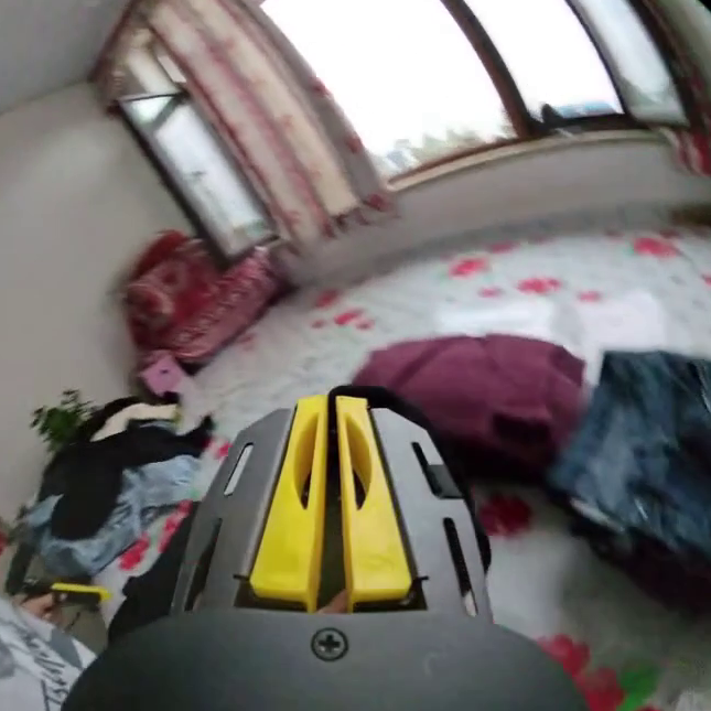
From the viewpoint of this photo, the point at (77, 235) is 1.71 metres away.
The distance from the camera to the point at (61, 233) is 1.60 metres.
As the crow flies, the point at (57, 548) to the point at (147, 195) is 2.62 metres.
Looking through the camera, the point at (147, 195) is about 2.08 metres away.
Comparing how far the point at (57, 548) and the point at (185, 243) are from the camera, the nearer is the point at (57, 548).
